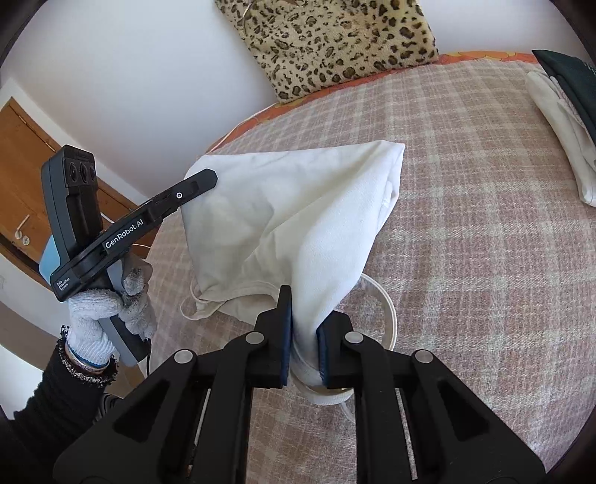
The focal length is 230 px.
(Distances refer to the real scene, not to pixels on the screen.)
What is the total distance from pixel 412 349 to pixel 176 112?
924 millimetres

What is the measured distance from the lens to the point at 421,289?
0.136 m

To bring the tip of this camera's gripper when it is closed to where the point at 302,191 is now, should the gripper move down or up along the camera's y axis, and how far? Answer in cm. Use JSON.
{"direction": "up", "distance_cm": 6.8}

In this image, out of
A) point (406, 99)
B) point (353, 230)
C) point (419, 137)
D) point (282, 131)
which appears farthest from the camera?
point (282, 131)

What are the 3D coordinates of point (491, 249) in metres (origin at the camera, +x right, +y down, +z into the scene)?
(0.132, 0.010, 0.117)

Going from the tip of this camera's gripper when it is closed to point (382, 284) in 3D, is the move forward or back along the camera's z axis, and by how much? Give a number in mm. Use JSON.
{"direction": "forward", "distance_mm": 24}

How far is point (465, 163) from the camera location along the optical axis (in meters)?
0.157

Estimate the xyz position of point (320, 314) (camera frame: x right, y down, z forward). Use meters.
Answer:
(0.009, 0.034, 0.095)

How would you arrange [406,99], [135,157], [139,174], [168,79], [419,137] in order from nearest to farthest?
[419,137]
[406,99]
[168,79]
[135,157]
[139,174]

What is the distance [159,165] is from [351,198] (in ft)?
4.126

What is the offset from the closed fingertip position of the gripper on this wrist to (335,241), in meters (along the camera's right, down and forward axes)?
(0.017, -0.033, -0.017)

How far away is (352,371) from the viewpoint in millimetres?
66

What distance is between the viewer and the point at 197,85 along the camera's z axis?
1.794 feet

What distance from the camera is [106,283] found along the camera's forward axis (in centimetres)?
13.9

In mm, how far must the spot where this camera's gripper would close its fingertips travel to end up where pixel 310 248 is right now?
36

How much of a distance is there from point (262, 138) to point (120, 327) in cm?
39.5

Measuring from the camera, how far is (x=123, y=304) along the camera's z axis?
0.154m

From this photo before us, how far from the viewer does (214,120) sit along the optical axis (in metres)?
0.676

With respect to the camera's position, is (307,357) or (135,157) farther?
(135,157)

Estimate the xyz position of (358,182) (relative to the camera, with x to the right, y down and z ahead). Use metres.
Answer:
(0.035, -0.031, 0.131)

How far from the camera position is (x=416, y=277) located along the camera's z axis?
0.144 m

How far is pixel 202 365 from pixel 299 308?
0.159ft

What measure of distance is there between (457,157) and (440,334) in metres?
0.153

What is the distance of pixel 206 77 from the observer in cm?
51.7

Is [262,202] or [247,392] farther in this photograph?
[262,202]

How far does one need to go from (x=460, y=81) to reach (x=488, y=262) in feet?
0.849

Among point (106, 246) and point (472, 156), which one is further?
point (472, 156)
